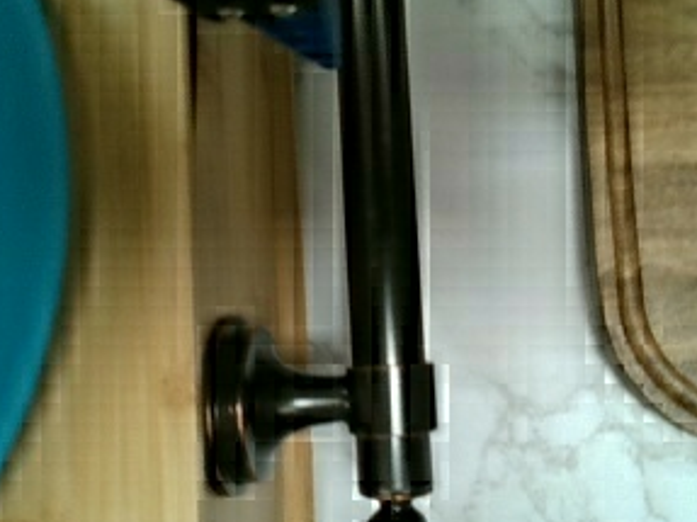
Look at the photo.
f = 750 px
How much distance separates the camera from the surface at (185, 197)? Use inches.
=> 7.0 inches
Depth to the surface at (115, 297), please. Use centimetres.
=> 17.8 centimetres
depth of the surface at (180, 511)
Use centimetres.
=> 17.1 centimetres
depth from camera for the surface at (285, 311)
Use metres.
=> 0.278 metres
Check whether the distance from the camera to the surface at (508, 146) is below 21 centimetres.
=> no
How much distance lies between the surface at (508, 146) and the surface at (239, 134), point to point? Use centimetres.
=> 11.2 centimetres
